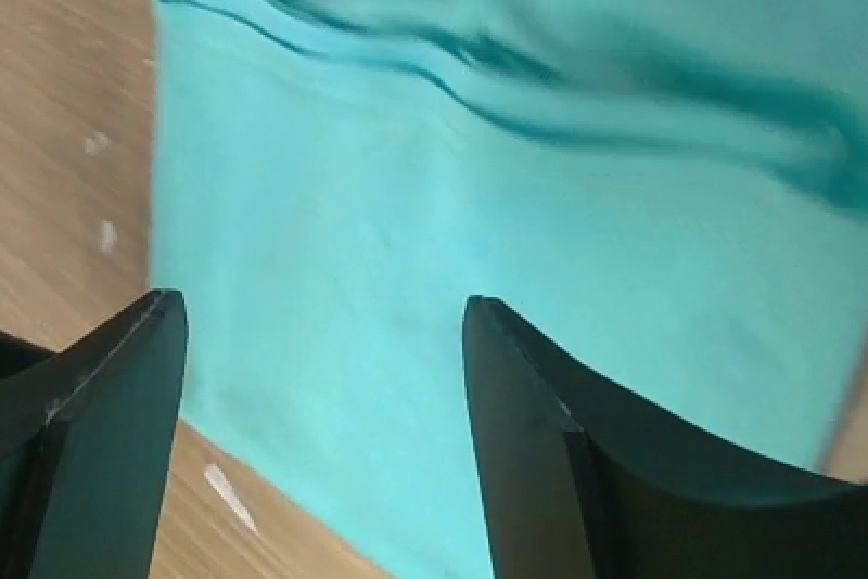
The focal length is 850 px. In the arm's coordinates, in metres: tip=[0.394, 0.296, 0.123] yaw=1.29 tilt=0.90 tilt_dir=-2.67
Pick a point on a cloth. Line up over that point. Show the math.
Cloth: at (565, 1)
Spot straight below the gripper: (572, 202)
Gap right in the picture: about -0.008 m
Gap up in the picture: about 0.052 m
Picture right, in the arm's axes = (cos(yaw), sin(yaw)) = (cos(1.29), sin(1.29)) = (0.277, 0.961)
Picture up, in the arm's axes = (-sin(yaw), cos(yaw)) = (-0.961, 0.277)
Move = gap right * picture right + gap up * picture up = -0.008 * (0.277, 0.961) + 0.052 * (-0.961, 0.277) = (-0.052, 0.007) m
Goal = tip + move = (0.394, 0.296) + (-0.052, 0.007) = (0.342, 0.303) m
Length of the move = sqrt((-0.052)^2 + 0.007^2) = 0.052 m
Already lined up (within 0.02 m)? 0.052 >= 0.02, so no
